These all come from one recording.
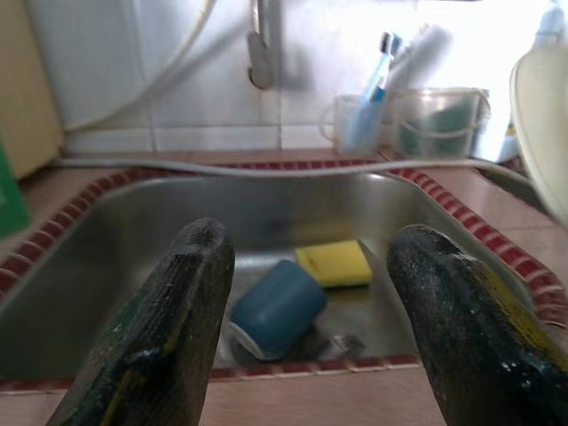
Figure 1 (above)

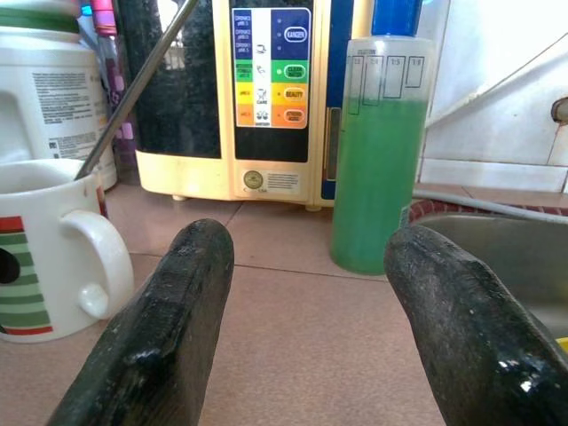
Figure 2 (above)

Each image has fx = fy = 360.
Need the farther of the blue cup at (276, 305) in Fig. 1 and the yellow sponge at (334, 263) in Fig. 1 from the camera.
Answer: yellow sponge
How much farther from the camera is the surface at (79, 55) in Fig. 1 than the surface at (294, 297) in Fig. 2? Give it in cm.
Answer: 21.8
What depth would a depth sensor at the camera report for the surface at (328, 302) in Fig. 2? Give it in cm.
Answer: 25.0
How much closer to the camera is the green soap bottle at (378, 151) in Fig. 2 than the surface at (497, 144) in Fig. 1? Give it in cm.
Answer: 23.2
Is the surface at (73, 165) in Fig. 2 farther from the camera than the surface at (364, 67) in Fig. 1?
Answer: No
